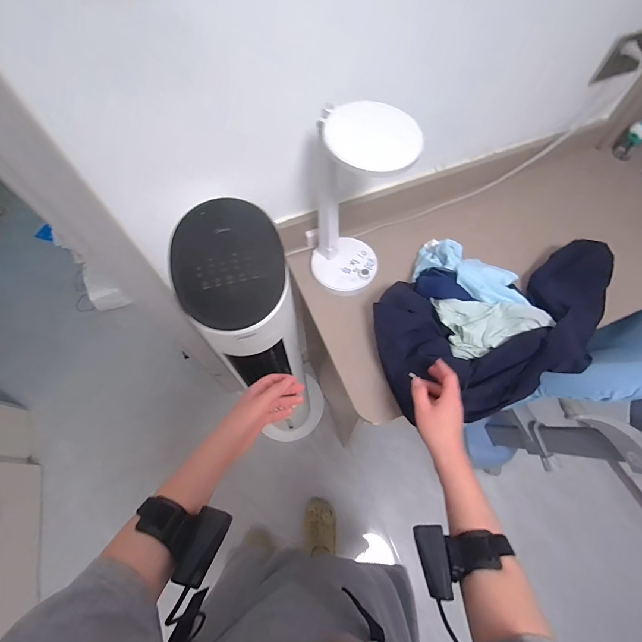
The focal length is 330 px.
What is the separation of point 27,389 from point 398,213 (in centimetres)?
167.3

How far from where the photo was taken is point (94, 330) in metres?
1.532

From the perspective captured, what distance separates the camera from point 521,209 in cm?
112.6

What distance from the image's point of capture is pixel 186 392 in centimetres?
128.1

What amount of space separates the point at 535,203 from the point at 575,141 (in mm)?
195

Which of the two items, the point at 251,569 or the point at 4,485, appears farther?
the point at 4,485

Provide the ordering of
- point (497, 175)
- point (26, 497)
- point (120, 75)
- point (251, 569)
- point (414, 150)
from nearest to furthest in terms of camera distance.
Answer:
point (414, 150) < point (120, 75) < point (251, 569) < point (497, 175) < point (26, 497)

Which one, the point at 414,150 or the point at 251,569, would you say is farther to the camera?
the point at 251,569

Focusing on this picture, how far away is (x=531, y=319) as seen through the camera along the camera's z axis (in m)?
0.594

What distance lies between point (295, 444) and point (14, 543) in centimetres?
95.6

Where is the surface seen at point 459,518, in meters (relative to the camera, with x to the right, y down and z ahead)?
(0.164, 0.234, 0.392)

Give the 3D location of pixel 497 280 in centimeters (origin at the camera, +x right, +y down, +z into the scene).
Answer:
(35.3, -8.1, 66.0)

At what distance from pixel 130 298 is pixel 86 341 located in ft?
0.879

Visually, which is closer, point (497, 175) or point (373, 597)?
point (373, 597)

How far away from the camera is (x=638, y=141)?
0.830 m

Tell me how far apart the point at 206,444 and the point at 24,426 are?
4.663ft

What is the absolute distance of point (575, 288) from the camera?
69.9 cm

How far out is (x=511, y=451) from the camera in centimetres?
126.7

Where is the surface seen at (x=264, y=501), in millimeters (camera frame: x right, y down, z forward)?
(-221, 711, 1303)

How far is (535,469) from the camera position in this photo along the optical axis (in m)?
1.266

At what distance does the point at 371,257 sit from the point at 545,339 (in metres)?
0.369

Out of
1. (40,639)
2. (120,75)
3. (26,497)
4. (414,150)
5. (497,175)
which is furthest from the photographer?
(26,497)

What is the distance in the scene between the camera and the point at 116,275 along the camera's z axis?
1.526m
